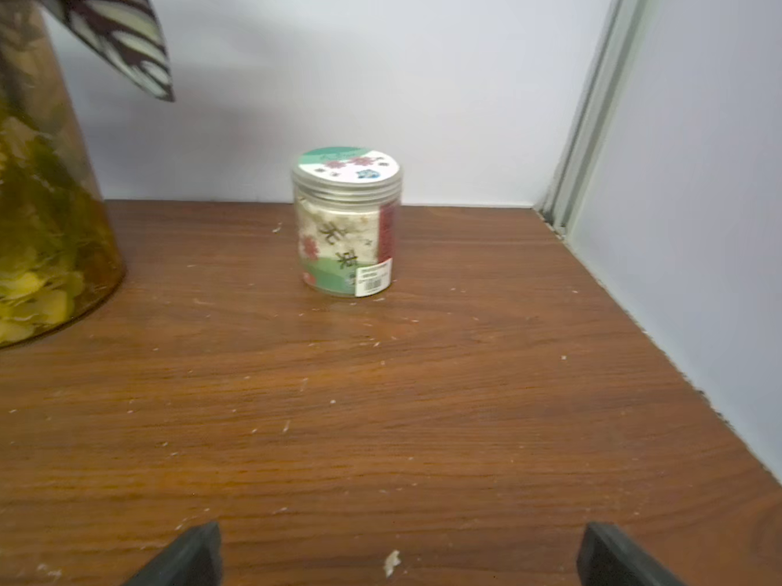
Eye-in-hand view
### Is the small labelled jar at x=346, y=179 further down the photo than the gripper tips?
No.

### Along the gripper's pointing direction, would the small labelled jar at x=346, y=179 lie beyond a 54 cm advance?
no

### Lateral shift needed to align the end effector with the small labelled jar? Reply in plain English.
3.5 cm left, more or less.

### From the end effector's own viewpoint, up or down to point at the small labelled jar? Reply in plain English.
Move the hand up.

